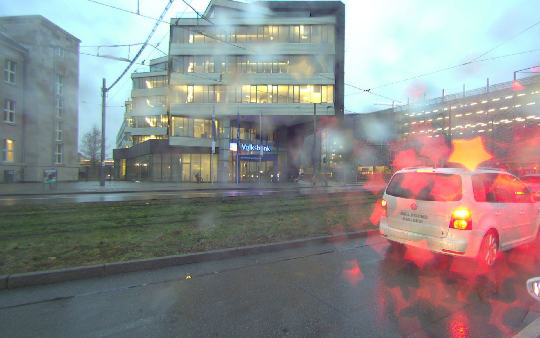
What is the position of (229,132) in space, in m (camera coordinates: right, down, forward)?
(-6.53, -5.63, 42.00)

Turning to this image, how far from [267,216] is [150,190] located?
1263 cm

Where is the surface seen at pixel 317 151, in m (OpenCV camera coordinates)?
(7.63, -3.10, 46.36)

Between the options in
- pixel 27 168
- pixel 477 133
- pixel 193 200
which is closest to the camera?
pixel 193 200

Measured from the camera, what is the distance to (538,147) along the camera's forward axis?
2016 cm

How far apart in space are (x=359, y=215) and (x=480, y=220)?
419cm

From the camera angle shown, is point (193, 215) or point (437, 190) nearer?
point (437, 190)

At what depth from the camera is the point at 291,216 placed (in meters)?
8.23

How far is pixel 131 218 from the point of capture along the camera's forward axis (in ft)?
25.3

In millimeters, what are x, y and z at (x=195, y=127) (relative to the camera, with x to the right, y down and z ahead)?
(-10102, -5550, 36604)

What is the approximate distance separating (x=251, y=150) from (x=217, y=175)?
26.6 ft

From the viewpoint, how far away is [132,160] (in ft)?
156

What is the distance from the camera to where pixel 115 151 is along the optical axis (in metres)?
52.7

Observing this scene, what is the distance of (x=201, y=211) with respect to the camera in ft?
30.6

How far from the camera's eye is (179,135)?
35.5 meters

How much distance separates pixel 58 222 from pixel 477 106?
89.1m

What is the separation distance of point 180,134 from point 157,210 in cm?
2828

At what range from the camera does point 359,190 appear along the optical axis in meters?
21.6

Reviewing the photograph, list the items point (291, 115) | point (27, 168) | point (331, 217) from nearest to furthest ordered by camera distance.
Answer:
point (331, 217)
point (27, 168)
point (291, 115)

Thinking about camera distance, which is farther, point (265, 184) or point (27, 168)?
point (27, 168)

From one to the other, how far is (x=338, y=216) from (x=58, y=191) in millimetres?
15956

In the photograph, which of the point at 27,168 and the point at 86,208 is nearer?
the point at 86,208

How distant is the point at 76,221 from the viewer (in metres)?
7.29
